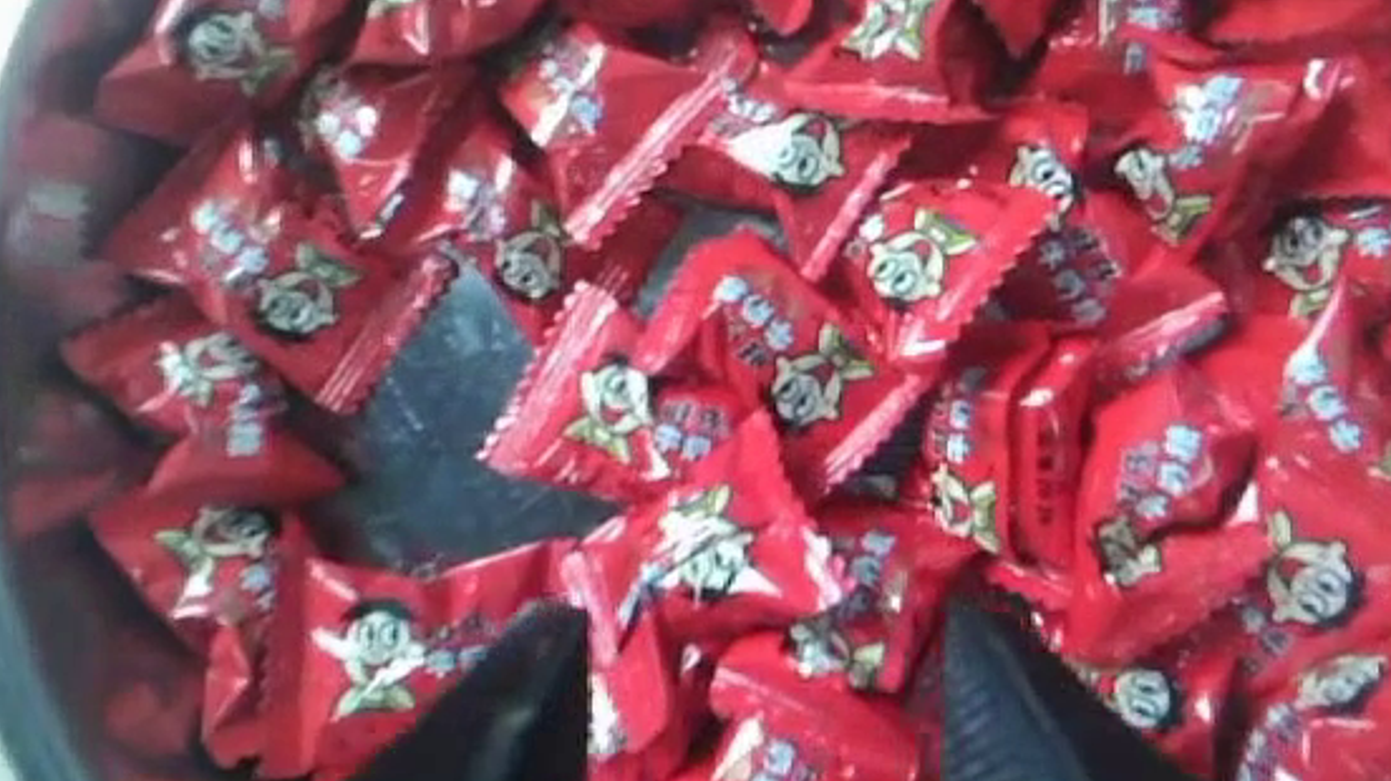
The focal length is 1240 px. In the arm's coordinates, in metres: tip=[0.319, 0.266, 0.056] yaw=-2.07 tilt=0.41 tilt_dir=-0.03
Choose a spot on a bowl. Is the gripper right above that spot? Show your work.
Bowl: at (86, 681)
Going straight down, the gripper lands at: (827, 606)
Error right in the picture ≈ -0.103 m
Error up in the picture ≈ -0.014 m
Picture right, in the arm's axes = (cos(yaw), sin(yaw)) = (cos(-2.07), sin(-2.07)) = (-0.479, -0.878)
Picture up, in the arm's axes = (-sin(yaw), cos(yaw)) = (0.878, -0.479)
Move = error right × picture right + error up × picture up = -0.103 × (-0.479, -0.878) + (-0.014) × (0.878, -0.479) = (0.037, 0.097) m
New position = tip + move = (0.319, 0.266) + (0.037, 0.097) = (0.356, 0.363) m
Distance to move = √(0.037² + 0.097²) = 0.104 m
Lined up (within 0.02 m)? 0.104 ≥ 0.02, so no
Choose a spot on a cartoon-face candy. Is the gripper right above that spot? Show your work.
Cartoon-face candy: at (1314, 580)
Going straight down, the gripper lands at: (827, 606)
Error right in the picture ≈ 0.062 m
Error up in the picture ≈ 0.004 m
Picture right, in the arm's axes = (cos(yaw), sin(yaw)) = (cos(-2.07), sin(-2.07)) = (-0.479, -0.878)
Picture up, in the arm's axes = (-sin(yaw), cos(yaw)) = (0.878, -0.479)
Move = error right × picture right + error up × picture up = 0.062 × (-0.479, -0.878) + 0.004 × (0.878, -0.479) = (-0.026, -0.056) m
New position = tip + move = (0.319, 0.266) + (-0.026, -0.056) = (0.293, 0.210) m
Distance to move = √((-0.026)² + (-0.056)²) = 0.062 m
Lined up (within 0.02 m)? 0.062 ≥ 0.02, so no
